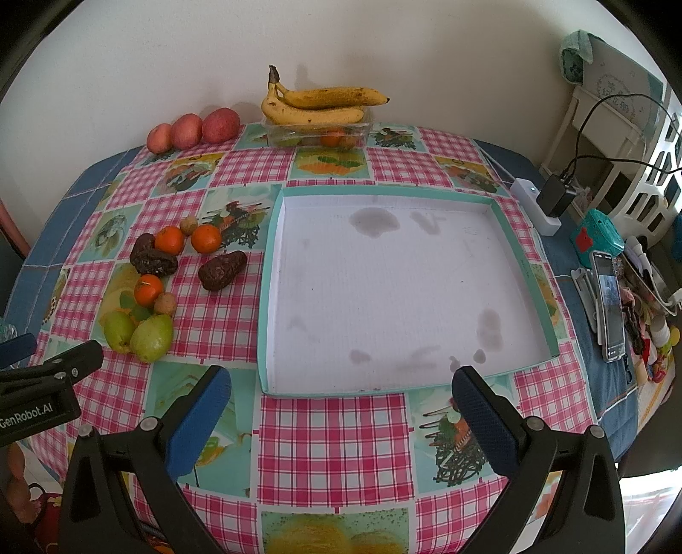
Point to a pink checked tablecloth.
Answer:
[332,443]

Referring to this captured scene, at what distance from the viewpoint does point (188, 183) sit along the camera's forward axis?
34.5 cm

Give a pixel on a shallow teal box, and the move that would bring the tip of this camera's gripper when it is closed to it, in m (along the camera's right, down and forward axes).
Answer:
(273, 264), offset (-0.069, -0.066, 0.130)

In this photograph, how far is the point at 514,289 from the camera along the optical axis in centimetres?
26.9

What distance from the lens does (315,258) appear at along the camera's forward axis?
0.276 metres

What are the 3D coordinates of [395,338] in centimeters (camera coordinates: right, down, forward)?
(5.1, 4.2, 23.5)

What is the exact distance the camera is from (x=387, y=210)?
319mm

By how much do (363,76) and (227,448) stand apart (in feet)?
2.047

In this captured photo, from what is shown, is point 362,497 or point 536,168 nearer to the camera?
point 362,497

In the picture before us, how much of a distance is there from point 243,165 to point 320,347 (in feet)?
1.049

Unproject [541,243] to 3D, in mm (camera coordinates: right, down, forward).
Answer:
(316, -78, 316)

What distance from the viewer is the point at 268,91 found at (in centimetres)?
33.3

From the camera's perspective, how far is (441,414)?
200 millimetres

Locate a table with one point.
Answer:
[596, 383]

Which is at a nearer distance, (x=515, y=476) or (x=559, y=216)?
(x=515, y=476)

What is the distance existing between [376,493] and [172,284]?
11.59 inches

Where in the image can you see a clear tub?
[317,133]

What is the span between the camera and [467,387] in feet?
0.285

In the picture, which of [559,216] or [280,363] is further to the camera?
[559,216]

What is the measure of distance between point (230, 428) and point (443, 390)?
0.189 meters

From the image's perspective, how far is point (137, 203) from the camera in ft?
1.080
